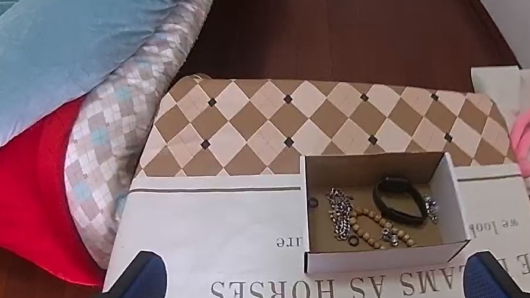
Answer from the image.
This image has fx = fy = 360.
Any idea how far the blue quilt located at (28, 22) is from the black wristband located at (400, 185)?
610 mm
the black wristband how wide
78 mm
